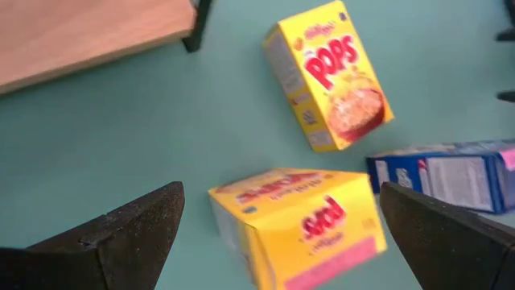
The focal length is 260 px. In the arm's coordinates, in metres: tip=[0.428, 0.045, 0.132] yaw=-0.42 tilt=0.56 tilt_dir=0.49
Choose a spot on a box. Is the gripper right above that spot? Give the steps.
Box: at (294, 225)
Going straight down, the gripper lands at: (218, 181)
Error right in the image: about 0.009 m
Error up in the image: about -0.016 m
Image right, in the arm's axes = (cos(yaw), sin(yaw)) = (cos(-0.42), sin(-0.42)) = (0.913, -0.408)
Image up, in the arm's axes = (-sin(yaw), cos(yaw)) = (0.408, 0.913)
Move = error right * image right + error up * image up = 0.009 * (0.913, -0.408) + (-0.016) * (0.408, 0.913) = (0.002, -0.018) m
Goal = tip + move = (0.428, 0.045) + (0.002, -0.018) = (0.430, 0.027) m
Distance to move = sqrt(0.002^2 + (-0.018)^2) = 0.018 m
Lined up (within 0.02 m)? 0.018 < 0.02, so yes
